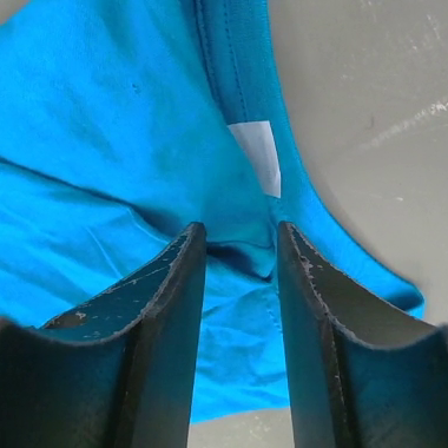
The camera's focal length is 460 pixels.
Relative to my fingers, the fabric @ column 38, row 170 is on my left.
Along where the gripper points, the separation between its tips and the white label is 1.1 inches.
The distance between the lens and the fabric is 6.1 inches.
